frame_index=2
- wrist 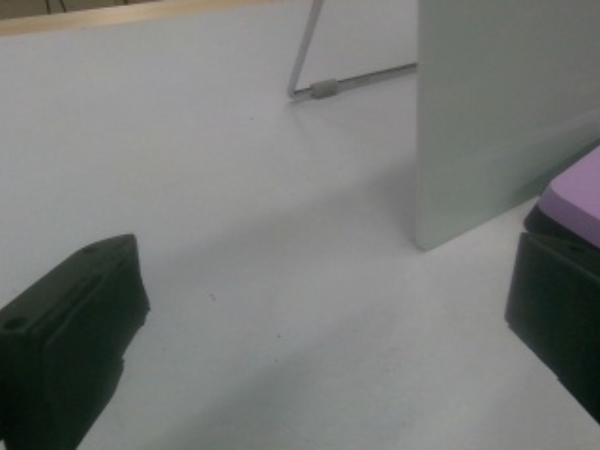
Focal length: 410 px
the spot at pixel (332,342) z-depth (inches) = 6.3
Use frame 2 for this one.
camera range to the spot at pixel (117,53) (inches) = 12.1
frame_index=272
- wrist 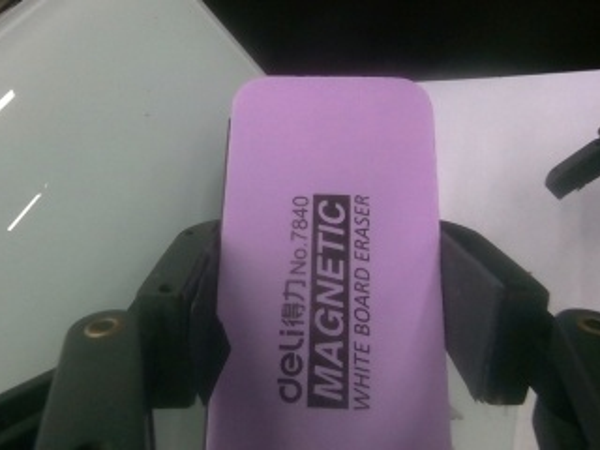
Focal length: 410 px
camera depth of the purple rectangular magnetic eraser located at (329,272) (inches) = 3.3
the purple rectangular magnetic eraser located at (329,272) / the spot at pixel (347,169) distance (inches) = 0.9
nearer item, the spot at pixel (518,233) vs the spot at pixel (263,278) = spot at pixel (263,278)
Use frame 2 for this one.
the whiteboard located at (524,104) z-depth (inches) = 7.7
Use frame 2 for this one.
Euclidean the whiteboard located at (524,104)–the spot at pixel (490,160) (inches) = 1.2
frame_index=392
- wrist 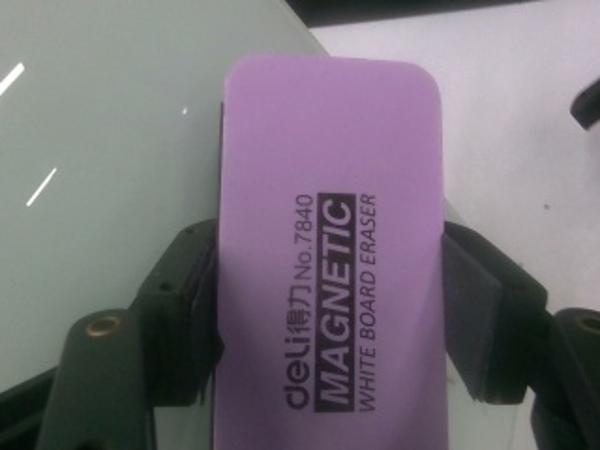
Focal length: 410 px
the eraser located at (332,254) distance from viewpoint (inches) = 3.2
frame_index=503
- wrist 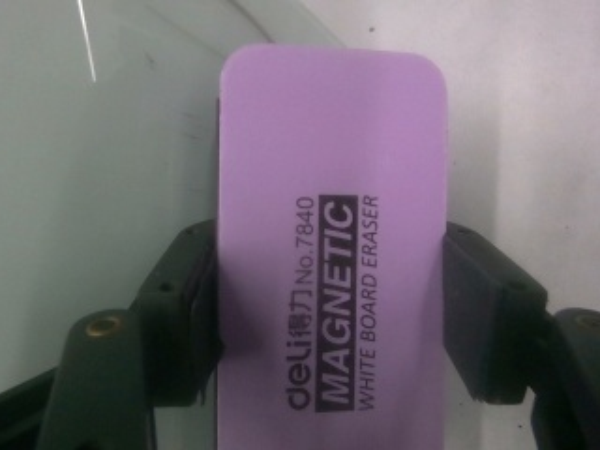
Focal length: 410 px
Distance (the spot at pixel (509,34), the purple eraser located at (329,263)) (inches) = 5.1
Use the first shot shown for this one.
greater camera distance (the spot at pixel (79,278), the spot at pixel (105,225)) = spot at pixel (105,225)
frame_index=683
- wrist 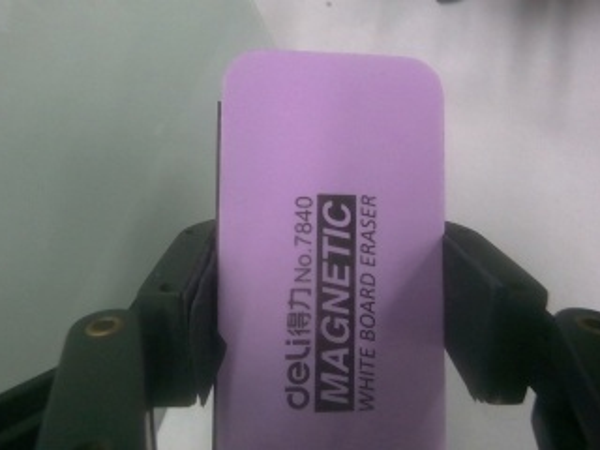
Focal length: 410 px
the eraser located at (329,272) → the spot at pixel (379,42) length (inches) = 8.2
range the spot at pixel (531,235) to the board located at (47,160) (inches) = 8.0
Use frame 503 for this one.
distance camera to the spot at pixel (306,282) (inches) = 3.1
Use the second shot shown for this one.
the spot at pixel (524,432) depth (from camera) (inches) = 9.6
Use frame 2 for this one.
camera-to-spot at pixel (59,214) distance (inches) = 7.7
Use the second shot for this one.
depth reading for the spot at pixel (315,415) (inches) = 3.0
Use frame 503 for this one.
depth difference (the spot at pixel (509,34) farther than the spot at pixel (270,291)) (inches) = 3.0
